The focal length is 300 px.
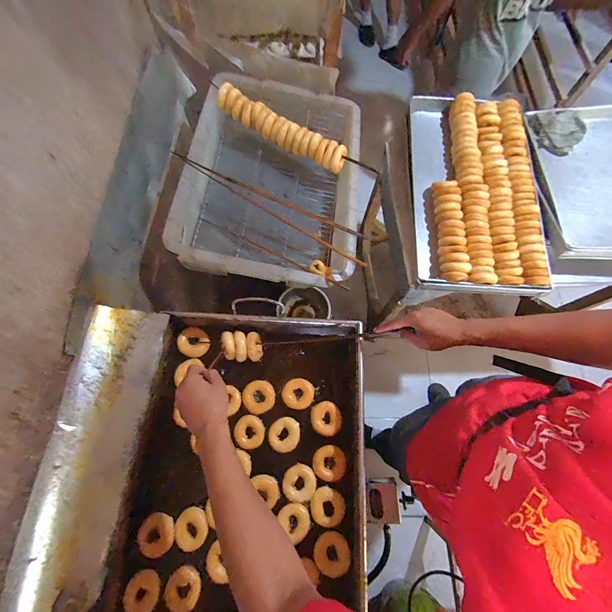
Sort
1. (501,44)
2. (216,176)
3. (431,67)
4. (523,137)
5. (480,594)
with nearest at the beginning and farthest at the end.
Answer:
(480,594) → (216,176) → (523,137) → (501,44) → (431,67)

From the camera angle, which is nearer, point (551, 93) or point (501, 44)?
point (501, 44)

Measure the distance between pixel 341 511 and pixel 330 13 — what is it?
1.28m

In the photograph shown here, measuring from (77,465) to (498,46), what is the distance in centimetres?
181.6

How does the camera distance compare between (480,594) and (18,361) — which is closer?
(480,594)

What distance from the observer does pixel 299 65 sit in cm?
97.9

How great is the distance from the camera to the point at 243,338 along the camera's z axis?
2.382 feet

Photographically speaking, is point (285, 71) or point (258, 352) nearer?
point (258, 352)

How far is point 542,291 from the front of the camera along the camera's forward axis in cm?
81.0

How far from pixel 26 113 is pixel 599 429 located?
864mm

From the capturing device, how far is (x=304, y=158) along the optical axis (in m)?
0.93

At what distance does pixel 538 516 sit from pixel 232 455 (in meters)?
0.39

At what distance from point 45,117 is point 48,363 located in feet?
1.41

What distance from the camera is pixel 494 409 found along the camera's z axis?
44.3cm

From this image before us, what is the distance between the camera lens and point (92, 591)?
0.53m

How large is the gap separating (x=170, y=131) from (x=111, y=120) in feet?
0.88

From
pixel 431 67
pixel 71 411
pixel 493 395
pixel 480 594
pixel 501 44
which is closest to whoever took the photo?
pixel 480 594

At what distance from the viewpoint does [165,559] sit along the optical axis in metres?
0.60

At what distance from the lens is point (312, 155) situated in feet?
2.94

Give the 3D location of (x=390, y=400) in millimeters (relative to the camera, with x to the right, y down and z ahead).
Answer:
(417, 469, 1471)

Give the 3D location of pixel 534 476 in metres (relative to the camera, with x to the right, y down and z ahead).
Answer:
(0.194, 0.145, 0.252)

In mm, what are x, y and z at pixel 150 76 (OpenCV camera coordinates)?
(-441, -654, 844)

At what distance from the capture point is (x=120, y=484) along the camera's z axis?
1.964 ft
